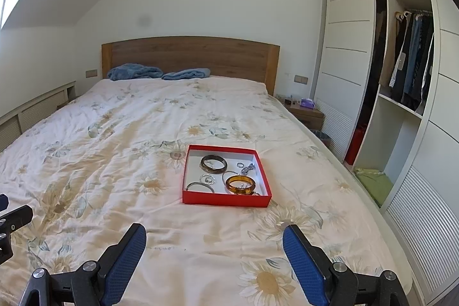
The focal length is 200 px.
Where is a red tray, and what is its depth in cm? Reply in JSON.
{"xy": [226, 201], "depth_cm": 44.2}
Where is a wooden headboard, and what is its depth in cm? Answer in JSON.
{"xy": [191, 54], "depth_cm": 169.3}
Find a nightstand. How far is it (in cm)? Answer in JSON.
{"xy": [304, 112], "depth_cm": 170.6}
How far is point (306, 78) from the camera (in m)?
1.87
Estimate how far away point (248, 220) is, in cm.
41.8
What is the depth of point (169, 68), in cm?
175.3
